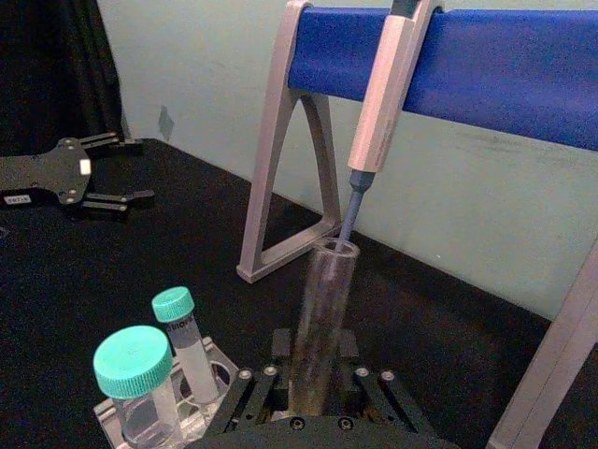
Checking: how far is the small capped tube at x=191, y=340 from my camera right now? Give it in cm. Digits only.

20.8

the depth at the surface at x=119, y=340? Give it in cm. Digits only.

17.5

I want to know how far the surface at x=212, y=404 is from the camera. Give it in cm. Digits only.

22.2

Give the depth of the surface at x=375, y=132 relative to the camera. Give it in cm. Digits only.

25.4

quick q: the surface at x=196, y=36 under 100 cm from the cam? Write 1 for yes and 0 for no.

1

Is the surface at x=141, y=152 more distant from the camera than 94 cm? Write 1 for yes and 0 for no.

0

